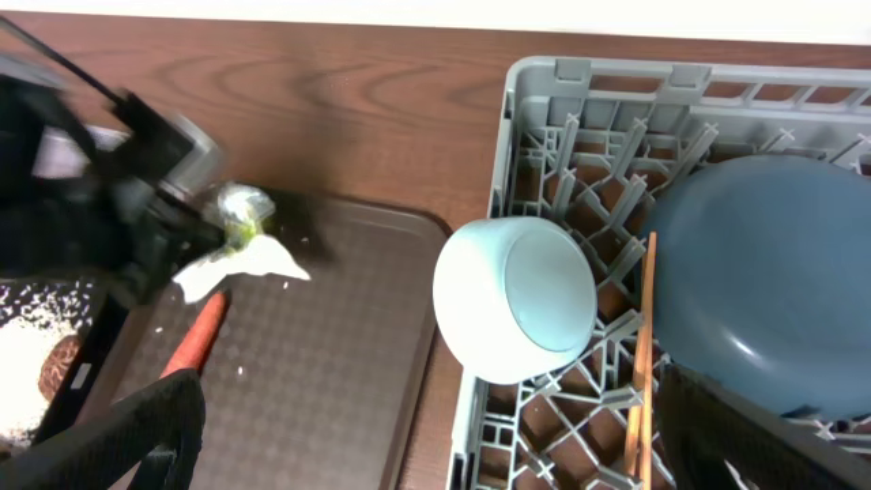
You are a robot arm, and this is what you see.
(1) Under 50 cm from my fingertips to the dark-blue plate near (x=776, y=266)?
Options: No | Yes
Solution: Yes
(2) Is the wrapper near (x=245, y=206) beyond where the jaws end up after a 10 cm advance along their pointing direction?
Options: No | Yes
Solution: Yes
(3) Should the end effector go left or right so it's aligned with the white bowl near (x=517, y=294)?
Options: right | left
Solution: right
(4) Camera distance of the white napkin near (x=240, y=267)?
Options: 18 cm | 43 cm | 67 cm | 28 cm
Solution: 43 cm
(5) distance from camera to the white bowl near (x=517, y=294)?
Options: 27 cm | 45 cm | 16 cm
Solution: 27 cm
